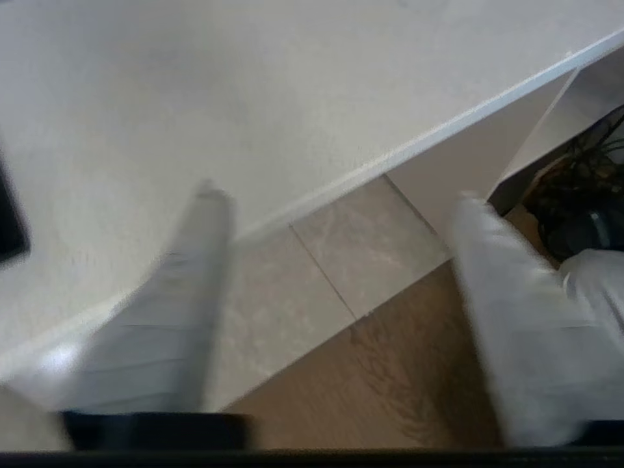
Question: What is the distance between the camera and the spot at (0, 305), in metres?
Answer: It's roughly 0.414 meters from the lens.

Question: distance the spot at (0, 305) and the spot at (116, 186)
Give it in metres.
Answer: Straight line: 0.168 meters.

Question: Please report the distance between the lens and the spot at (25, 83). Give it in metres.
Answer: 0.548 meters from the camera.

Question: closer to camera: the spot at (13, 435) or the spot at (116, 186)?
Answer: The spot at (116, 186) is closer to the camera.

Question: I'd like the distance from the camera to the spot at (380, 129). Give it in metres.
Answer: 0.544 meters.

